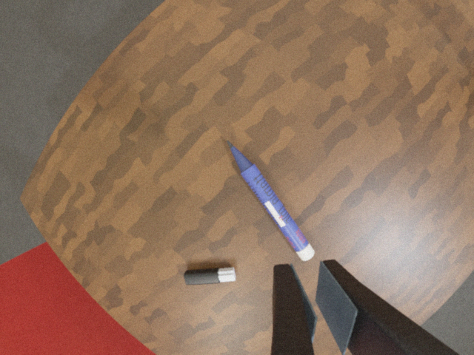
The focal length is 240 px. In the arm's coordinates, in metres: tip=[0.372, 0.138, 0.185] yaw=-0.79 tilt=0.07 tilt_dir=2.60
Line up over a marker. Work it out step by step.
Marker: pixel (272, 205)
Where the gripper would land: (278, 209)
Error right in the picture ≈ -0.005 m
Error up in the picture ≈ 0.004 m
Picture right, in the arm's axes = (cos(yaw), sin(yaw)) = (cos(-0.79), sin(-0.79)) = (0.704, -0.710)
Picture up, in the arm's axes = (-sin(yaw), cos(yaw)) = (0.710, 0.704)
Move = error right × picture right + error up × picture up = -0.005 × (0.704, -0.710) + 0.004 × (0.710, 0.704) = (-0.001, 0.006) m
New position = tip + move = (0.372, 0.138) + (-0.001, 0.006) = (0.371, 0.144) m
Distance to move = √((-0.001)² + 0.006²) = 0.006 m
Lined up already (within 0.02 m)? 0.006 < 0.02, so yes
